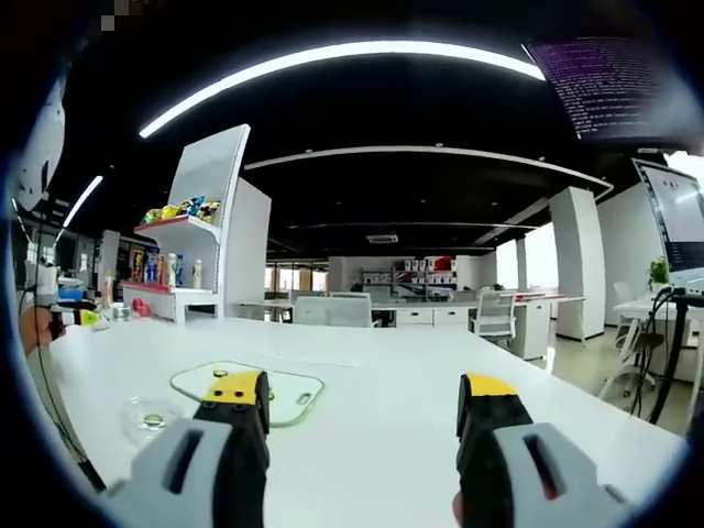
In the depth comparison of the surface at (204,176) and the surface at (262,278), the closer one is the surface at (204,176).
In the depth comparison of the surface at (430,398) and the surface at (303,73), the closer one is the surface at (430,398).
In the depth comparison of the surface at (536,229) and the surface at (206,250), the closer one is the surface at (206,250).
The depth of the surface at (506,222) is 4.67 m.
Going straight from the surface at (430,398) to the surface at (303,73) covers 2.55 m.
